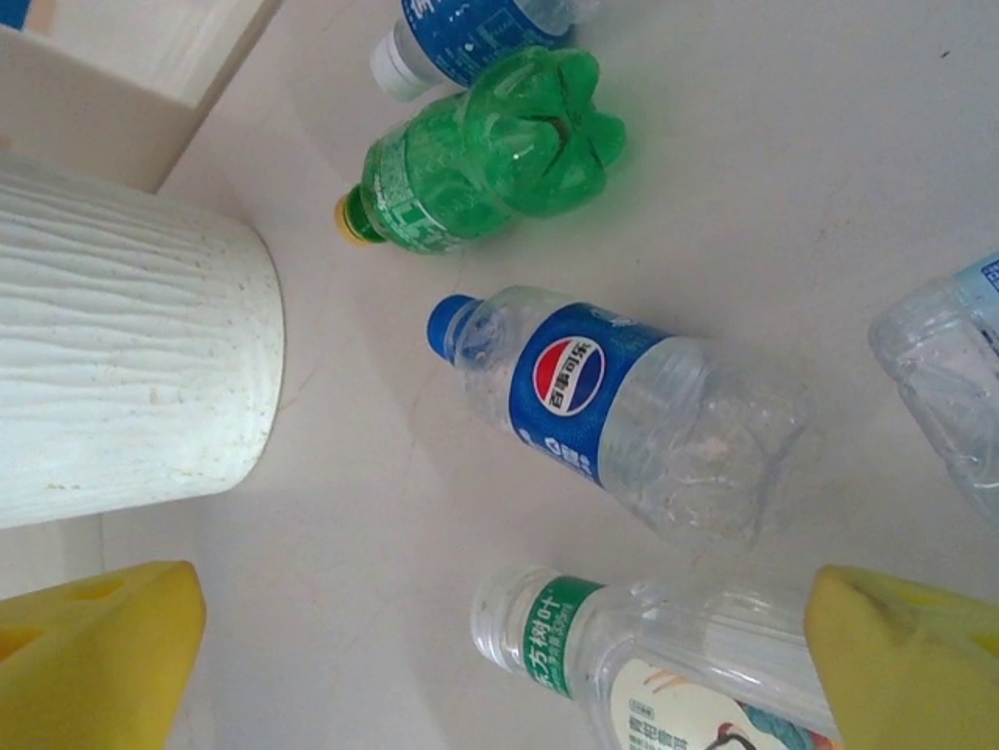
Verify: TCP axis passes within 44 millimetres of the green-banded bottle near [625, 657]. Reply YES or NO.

NO

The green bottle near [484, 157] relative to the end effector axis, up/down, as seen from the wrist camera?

Shift 43 millimetres up to line up.

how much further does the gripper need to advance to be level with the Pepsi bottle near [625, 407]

About 88 millimetres, forward only.

